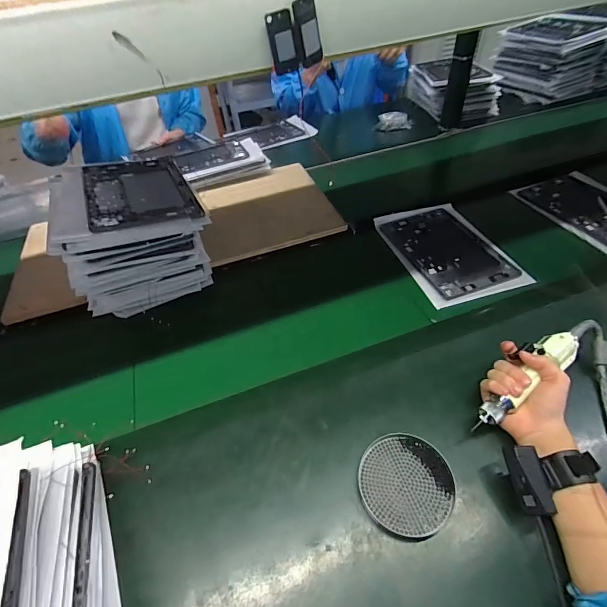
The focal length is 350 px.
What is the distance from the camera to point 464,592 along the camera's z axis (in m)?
0.38

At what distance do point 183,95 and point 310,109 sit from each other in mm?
482

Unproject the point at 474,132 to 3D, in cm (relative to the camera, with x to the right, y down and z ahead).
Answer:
(60.7, -60.7, 126.1)

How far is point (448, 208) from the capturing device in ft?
2.66

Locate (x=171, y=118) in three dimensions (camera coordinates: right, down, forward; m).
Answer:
(-0.488, -0.681, 1.310)

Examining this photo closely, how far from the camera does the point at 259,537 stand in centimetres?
41.7

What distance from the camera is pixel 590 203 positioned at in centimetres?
75.5

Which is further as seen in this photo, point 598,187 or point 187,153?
point 187,153

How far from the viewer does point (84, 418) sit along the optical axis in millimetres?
501

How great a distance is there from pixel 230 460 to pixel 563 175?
3.079 feet

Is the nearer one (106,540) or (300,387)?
(106,540)

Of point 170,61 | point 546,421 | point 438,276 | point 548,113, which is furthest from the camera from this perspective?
point 548,113

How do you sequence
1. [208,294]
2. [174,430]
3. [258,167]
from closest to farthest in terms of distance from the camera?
1. [174,430]
2. [208,294]
3. [258,167]

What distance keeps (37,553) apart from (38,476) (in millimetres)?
74

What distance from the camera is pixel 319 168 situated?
0.97 meters

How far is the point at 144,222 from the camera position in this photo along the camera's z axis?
55.4cm

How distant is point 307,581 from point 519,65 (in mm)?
1489

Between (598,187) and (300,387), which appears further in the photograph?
(598,187)

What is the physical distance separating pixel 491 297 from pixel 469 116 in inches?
30.82

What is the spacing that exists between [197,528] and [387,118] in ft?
3.81

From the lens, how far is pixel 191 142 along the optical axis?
1.22m

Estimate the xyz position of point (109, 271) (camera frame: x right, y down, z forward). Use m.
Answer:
(-0.315, -0.052, 0.576)

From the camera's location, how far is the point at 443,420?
0.50 metres
